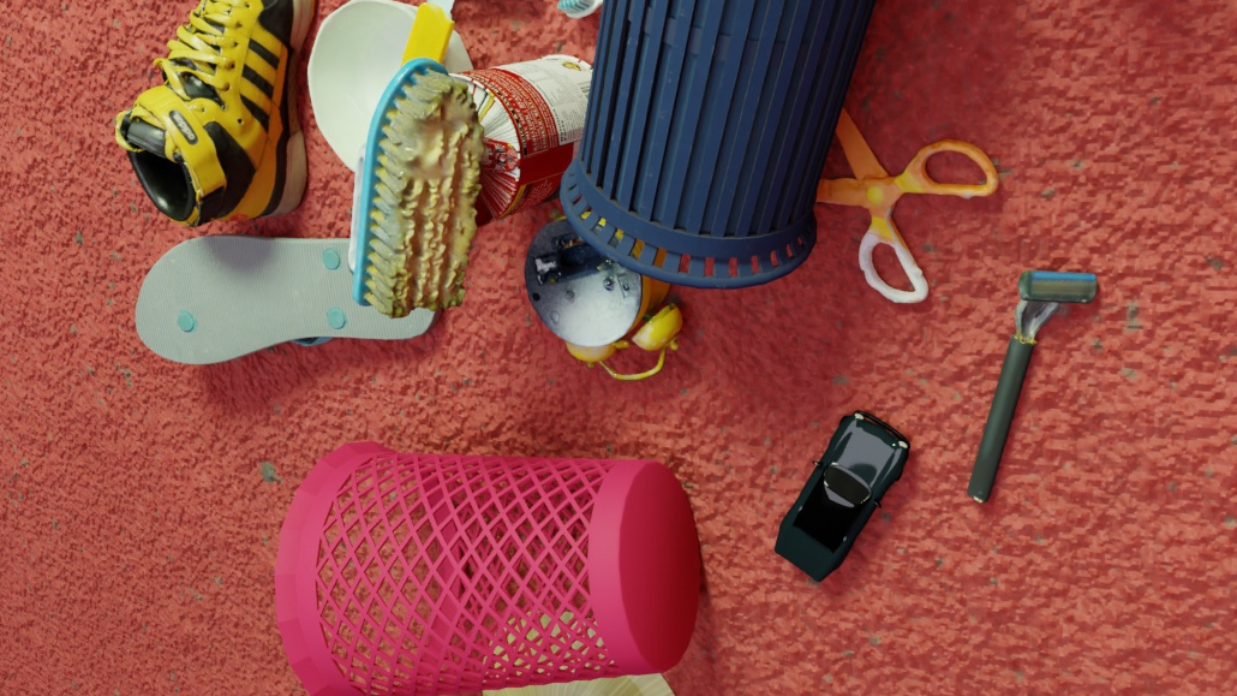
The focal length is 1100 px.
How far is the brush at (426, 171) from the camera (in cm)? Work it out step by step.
Opposite edges: (431, 59), (404, 316)
Actual size across the line of sight ≈ 13.8 cm
Apparent size = sqrt((431 - 404)^2 + (316 - 59)^2) = 258 px
Depth = focal length * actual size / apparent size = 1100 * 13.8 / 258 = 58.8 cm
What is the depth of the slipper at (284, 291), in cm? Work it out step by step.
Opposite edges: (147, 347), (431, 310)
Actual size across the line of sight ≈ 21.8 cm
Apparent size = sqrt((431 - 147)^2 + (347 - 310)^2) = 286 px
Depth = focal length * actual size / apparent size = 1100 * 21.8 / 286 = 83.8 cm
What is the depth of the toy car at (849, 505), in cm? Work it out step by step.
Opposite edges: (885, 422), (800, 569)
Actual size across the line of sight ≈ 10.1 cm
Apparent size = sqrt((885 - 800)^2 + (569 - 422)^2) = 170 px
Depth = focal length * actual size / apparent size = 1100 * 10.1 / 170 = 65.4 cm
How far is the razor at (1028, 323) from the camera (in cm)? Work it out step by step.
Opposite edges: (1085, 273), (968, 494)
Actual size across the line of sight ≈ 13.5 cm
Apparent size = sqrt((1085 - 968)^2 + (494 - 273)^2) = 250 px
Depth = focal length * actual size / apparent size = 1100 * 13.5 / 250 = 59.4 cm
